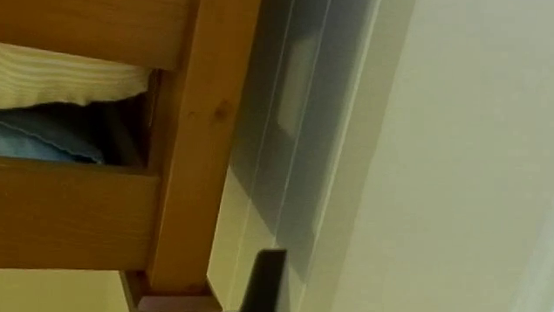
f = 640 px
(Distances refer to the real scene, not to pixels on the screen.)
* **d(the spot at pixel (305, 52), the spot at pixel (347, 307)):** 0.246 meters.
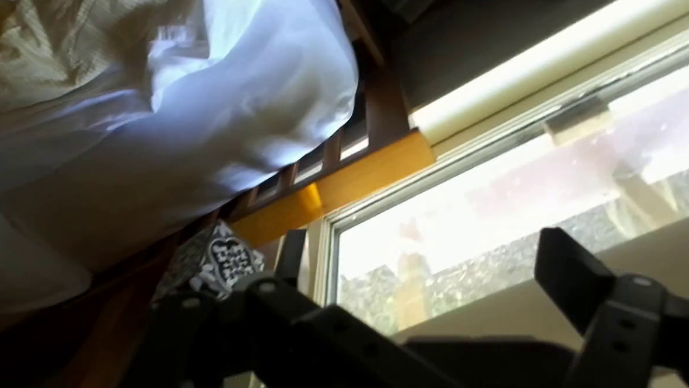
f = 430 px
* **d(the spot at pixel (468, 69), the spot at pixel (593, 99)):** 0.203 meters.
